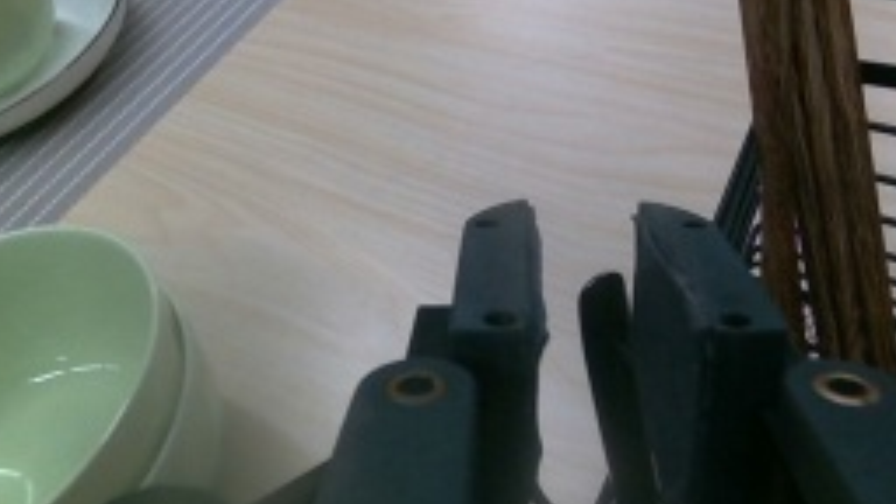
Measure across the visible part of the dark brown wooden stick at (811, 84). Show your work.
Real size ≈ 2.3 cm
Edges: (751, 92), (859, 79)
Size in the image = √((859 - 751)² + (92 - 79)²) = 109 px
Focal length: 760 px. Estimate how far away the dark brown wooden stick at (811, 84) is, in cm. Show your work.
Distance = focal length × real size / size in the image = 760 × 2.3 / 109 = 16.0 cm
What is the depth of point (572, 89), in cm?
37.5
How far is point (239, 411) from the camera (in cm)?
29.4
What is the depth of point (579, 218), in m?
0.325
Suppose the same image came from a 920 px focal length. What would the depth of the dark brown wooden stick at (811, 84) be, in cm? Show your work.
Distance = focal length × real size / size in the image = 920 × 2.3 / 109 = 19.4 cm
